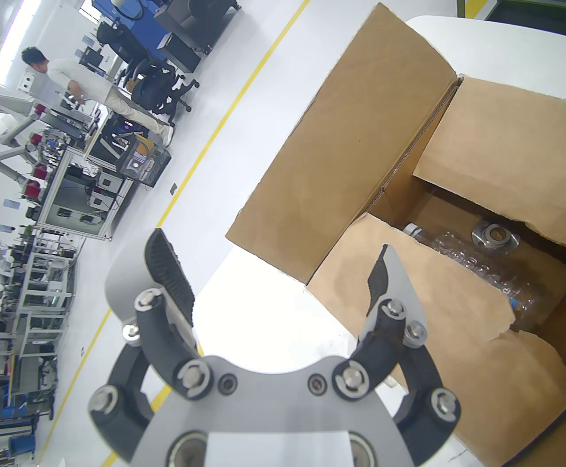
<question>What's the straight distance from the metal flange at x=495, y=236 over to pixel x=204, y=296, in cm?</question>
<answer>65.9</answer>
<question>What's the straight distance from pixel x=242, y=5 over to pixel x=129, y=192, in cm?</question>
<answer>293.1</answer>
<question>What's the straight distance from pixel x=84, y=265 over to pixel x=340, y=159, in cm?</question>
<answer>468.3</answer>
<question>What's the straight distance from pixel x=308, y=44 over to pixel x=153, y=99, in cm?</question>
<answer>189.4</answer>
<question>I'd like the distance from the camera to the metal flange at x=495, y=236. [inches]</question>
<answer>10.9</answer>
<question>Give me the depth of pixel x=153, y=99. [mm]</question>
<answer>2394</answer>
